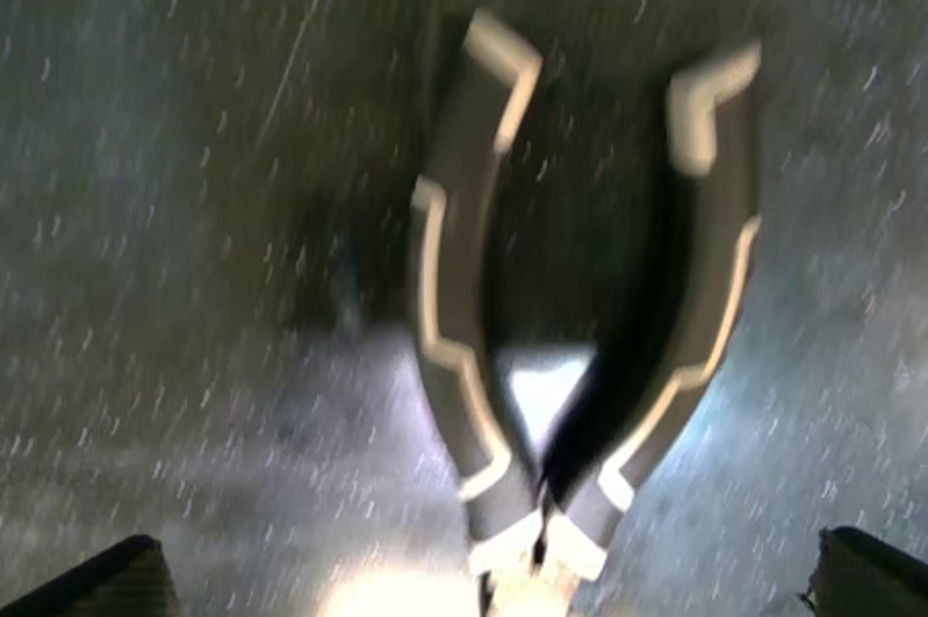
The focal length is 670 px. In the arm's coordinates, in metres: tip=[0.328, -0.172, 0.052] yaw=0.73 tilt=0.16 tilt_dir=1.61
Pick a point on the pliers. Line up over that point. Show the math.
Pliers: at (544, 506)
Spot straight below the gripper: (473, 478)
Gap right in the image ≈ 0.014 m
Gap up in the image ≈ -0.011 m
Image right, in the arm's axes = (cos(yaw), sin(yaw)) = (cos(0.73), sin(0.73)) = (0.745, 0.667)
Image up, in the arm's axes = (-sin(yaw), cos(yaw)) = (-0.667, 0.745)
Move = gap right · image right + gap up · image up = 0.014 · (0.745, 0.667) + (-0.011) · (-0.667, 0.745) = (0.018, 0.001) m
Goal = tip + move = (0.328, -0.172) + (0.018, 0.001) = (0.346, -0.171) m
Distance to move = √(0.018² + 0.001²) = 0.018 m
Already lined up (within 0.02 m)? 0.018 < 0.02, so yes
